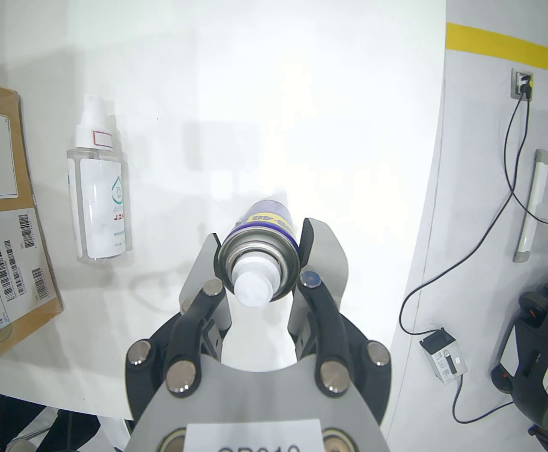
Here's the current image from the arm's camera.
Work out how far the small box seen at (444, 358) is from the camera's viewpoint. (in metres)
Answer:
0.88 m
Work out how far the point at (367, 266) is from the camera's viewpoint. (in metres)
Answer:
0.22 m
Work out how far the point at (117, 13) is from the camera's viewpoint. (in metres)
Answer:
0.16 m
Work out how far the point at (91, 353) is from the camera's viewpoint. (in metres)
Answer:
0.24 m
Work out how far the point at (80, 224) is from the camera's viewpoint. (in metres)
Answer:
0.17 m
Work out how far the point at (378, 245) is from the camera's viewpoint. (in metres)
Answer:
0.22 m
